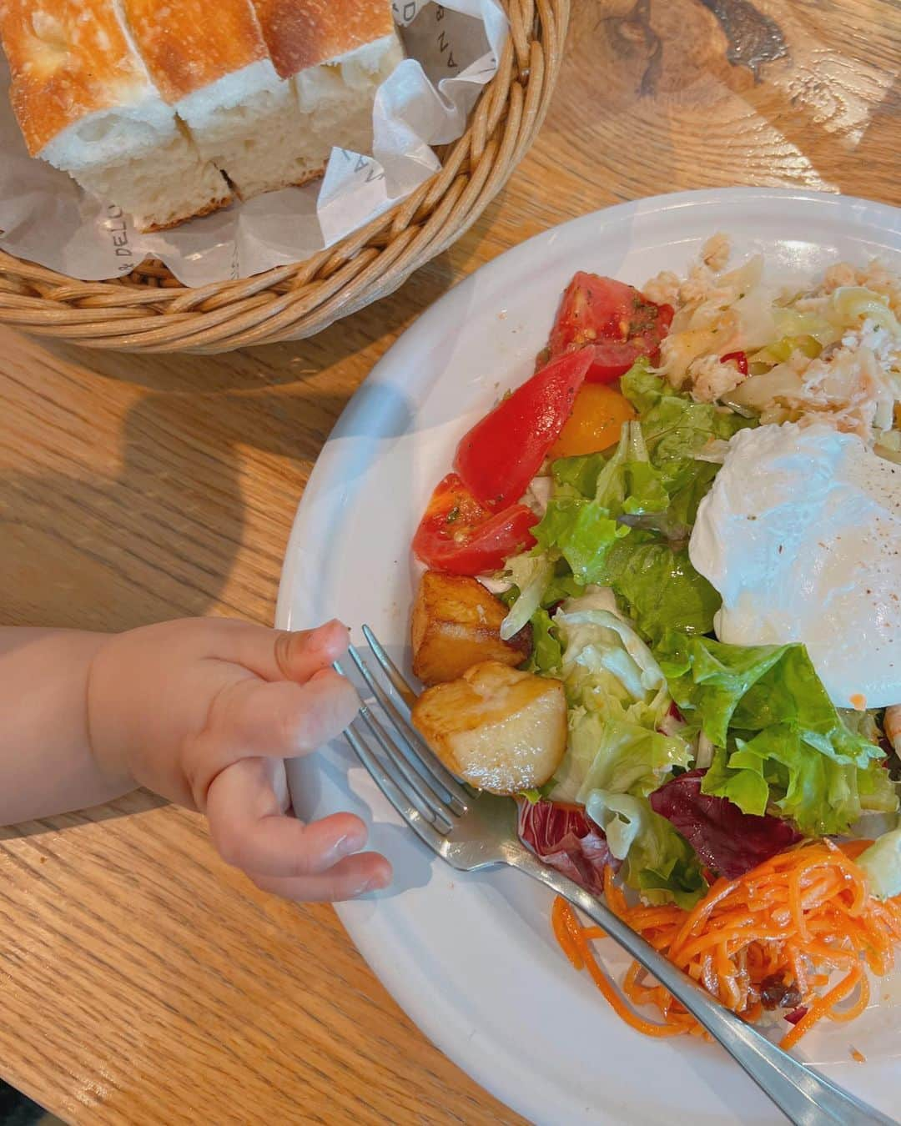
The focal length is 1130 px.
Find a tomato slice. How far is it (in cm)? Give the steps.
Pixel: (520, 433)
Endpoints: (472, 493), (585, 349)
Apparent size = √((585 - 472)² + (493 - 349)²) = 183 px
Actual size ≈ 4.4 cm
Depth = focal length × actual size / apparent size = 1130 × 4.4 / 183 = 27.2 cm
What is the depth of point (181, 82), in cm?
25.6
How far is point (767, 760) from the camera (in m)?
0.270
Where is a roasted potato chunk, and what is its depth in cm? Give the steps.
Pixel: (495, 726)
Endpoints: (414, 710), (566, 741)
Apparent size = √((566 - 414)² + (741 - 710)²) = 155 px
Actual size ≈ 3.5 cm
Depth = focal length × actual size / apparent size = 1130 × 3.5 / 155 = 25.5 cm
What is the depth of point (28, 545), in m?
0.277
